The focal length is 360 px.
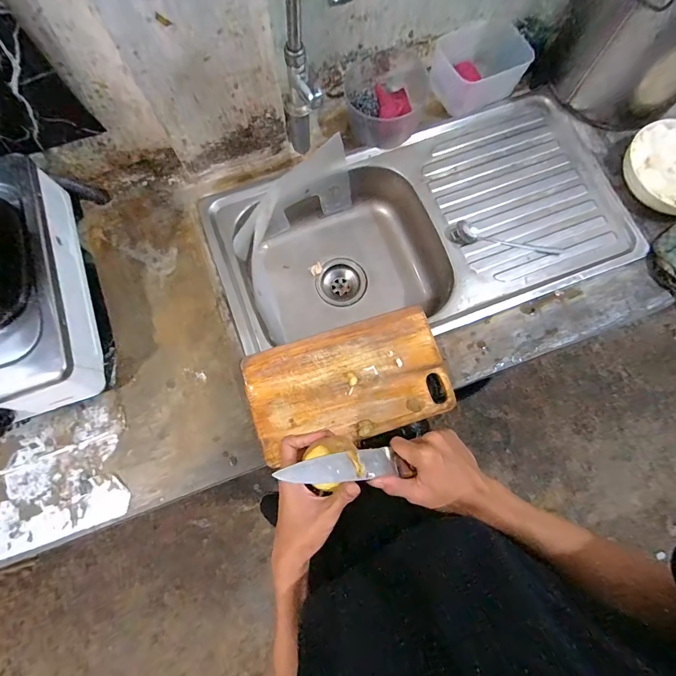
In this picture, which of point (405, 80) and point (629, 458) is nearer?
point (405, 80)

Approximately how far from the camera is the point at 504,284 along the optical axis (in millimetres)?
644

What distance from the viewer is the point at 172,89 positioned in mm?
509

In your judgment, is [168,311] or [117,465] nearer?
[117,465]

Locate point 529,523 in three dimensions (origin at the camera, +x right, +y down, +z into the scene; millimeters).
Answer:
(202, 196, 382)

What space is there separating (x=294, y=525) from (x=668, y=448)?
55.69 inches

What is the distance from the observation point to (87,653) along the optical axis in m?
1.111

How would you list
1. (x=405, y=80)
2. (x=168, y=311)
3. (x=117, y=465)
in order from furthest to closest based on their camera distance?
(x=405, y=80) > (x=168, y=311) > (x=117, y=465)

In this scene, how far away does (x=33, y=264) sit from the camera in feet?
1.705

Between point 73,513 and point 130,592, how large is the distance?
87.5 cm

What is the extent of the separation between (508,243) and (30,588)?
65.62 inches

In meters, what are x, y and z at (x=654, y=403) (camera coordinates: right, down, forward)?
(1.108, 0.230, 1.265)

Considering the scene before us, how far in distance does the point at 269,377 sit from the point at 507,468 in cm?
104.1

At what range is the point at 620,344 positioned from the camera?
1320mm

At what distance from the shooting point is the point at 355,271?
780 mm

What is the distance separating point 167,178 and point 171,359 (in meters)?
0.342

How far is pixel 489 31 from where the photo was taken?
67.1cm

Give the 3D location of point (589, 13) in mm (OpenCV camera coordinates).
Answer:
(421, -543, 605)

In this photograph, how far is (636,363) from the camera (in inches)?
51.38

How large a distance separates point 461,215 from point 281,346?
405mm

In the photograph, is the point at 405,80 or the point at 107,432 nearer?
the point at 107,432

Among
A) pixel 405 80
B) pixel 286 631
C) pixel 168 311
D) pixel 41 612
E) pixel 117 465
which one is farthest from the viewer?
pixel 41 612

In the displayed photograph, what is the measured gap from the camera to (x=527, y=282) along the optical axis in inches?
25.32
